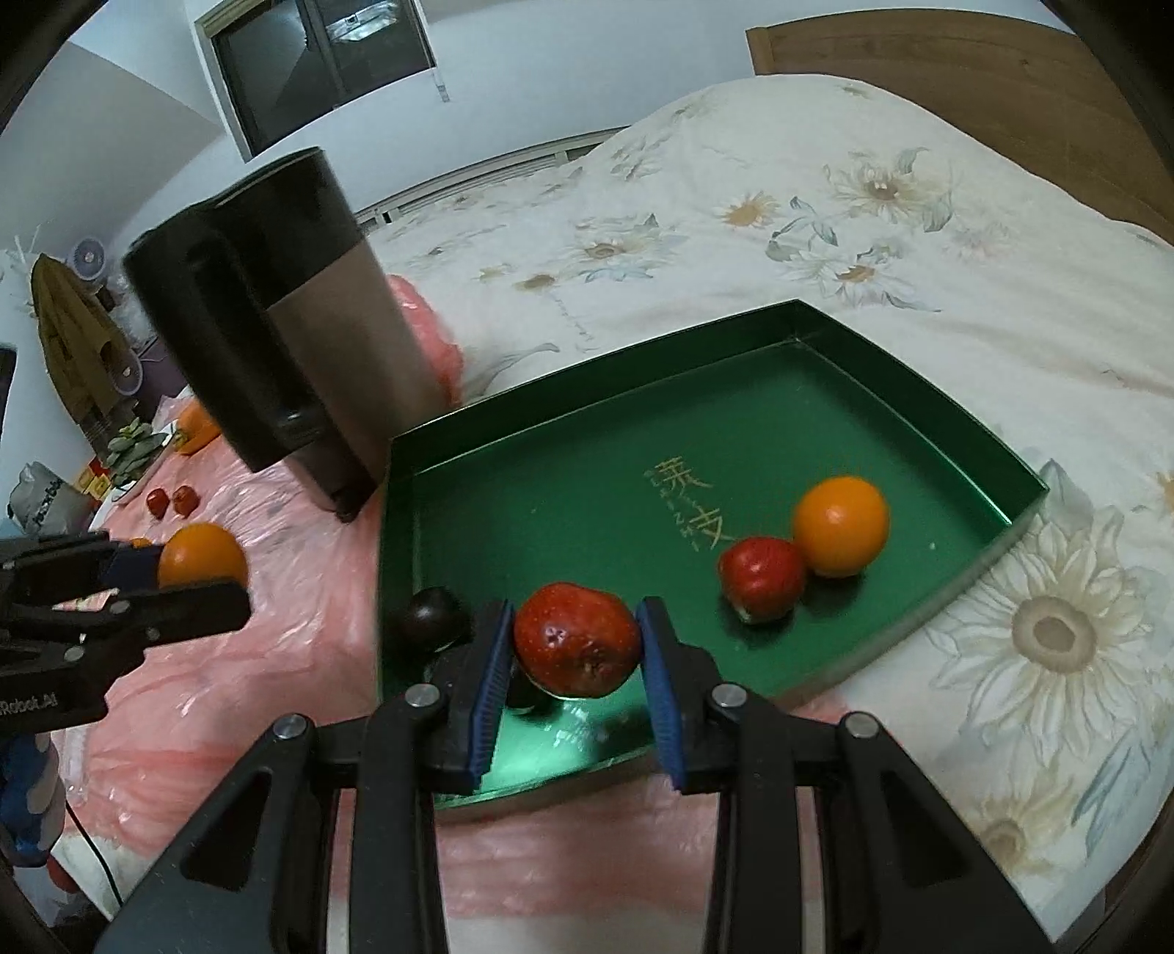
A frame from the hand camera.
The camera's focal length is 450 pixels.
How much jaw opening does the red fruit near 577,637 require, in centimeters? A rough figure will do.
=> ~3 cm
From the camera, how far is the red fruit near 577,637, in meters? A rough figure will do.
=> ~0.10 m
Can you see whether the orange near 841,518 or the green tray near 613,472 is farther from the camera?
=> The green tray
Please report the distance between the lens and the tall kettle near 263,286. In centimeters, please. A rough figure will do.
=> ~18 cm
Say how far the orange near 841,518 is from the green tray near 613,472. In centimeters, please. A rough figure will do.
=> ~13 cm
